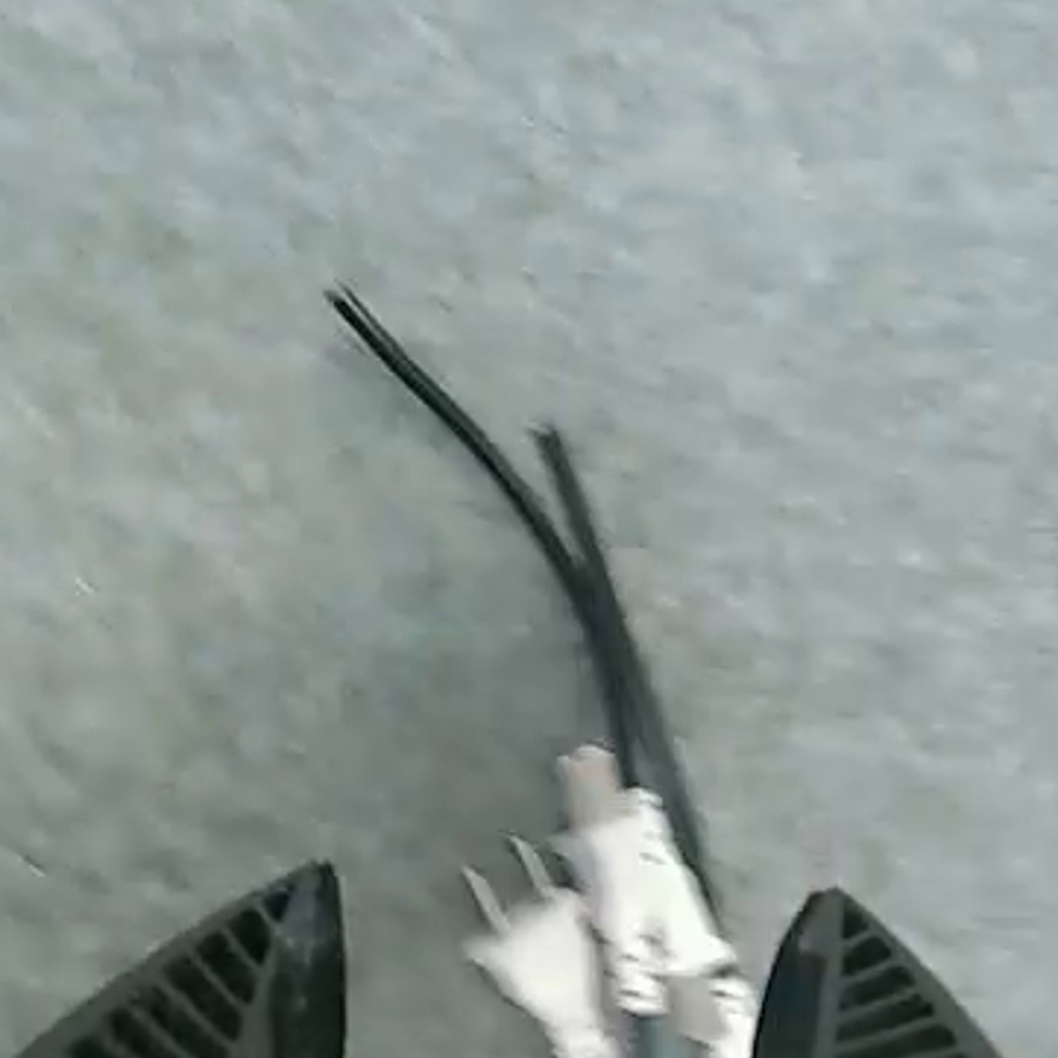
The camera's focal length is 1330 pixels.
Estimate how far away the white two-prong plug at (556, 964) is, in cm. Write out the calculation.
Real size: about 2.1 cm
Opposite edges: (514, 1000), (590, 936)
Size in the image = sqrt((590 - 514)^2 + (1000 - 936)^2) = 99 px
Distance from the camera = focal length * real size / size in the image = 1330 * 2.1 / 99 = 28.2 cm
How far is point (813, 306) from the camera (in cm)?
31.7
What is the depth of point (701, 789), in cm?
28.8
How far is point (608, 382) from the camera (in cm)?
29.2
